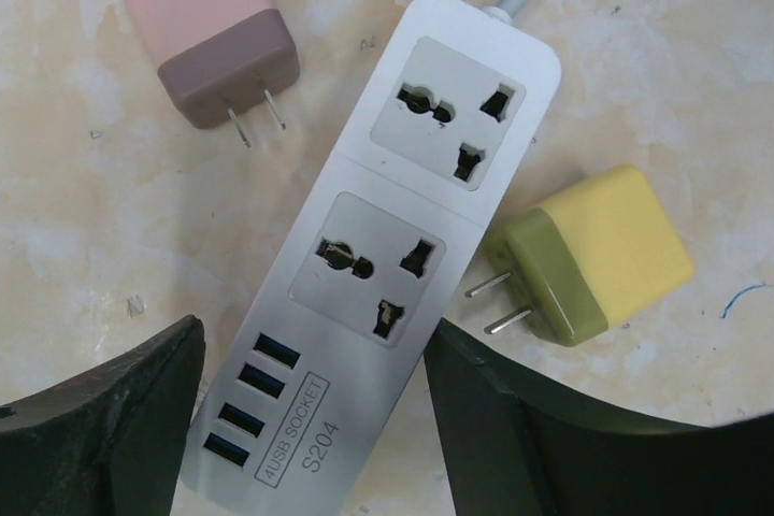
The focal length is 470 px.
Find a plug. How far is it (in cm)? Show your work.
Pixel: (589, 258)
Endpoints: (539, 206), (607, 328)
Size in the image = √((607 − 539)² + (328 − 206)²) = 140 px
Physical size ≈ 3.9 cm
Depth = focal length × physical size / size in the image = 470 × 3.9 / 140 = 13.1 cm
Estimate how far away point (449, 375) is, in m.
0.120
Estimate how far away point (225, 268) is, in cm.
16.0
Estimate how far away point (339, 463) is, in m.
0.127
